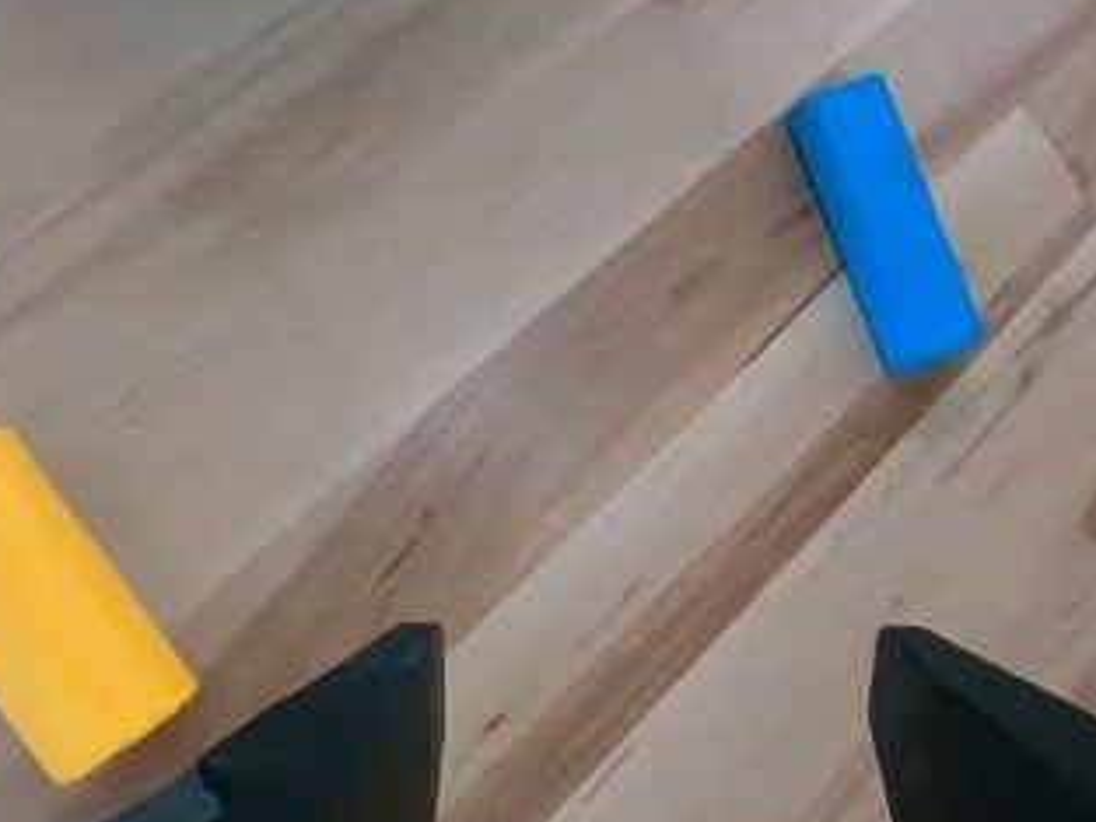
**Question:** Which one, the blue block at (852, 138) or the yellow block at (12, 578), is not the rightmost of the two?
**Answer:** the yellow block

**Question:** To slide the yellow block at (12, 578) until it touches the blue block at (852, 138), which way, right or left, must the yellow block at (12, 578) be pushed as seen in the image?
**Answer:** right

**Question:** In a nearest-first ordering of the yellow block at (12, 578) and the blue block at (852, 138) by distance from the camera, would placing the blue block at (852, 138) second be wrong or correct?
**Answer:** correct

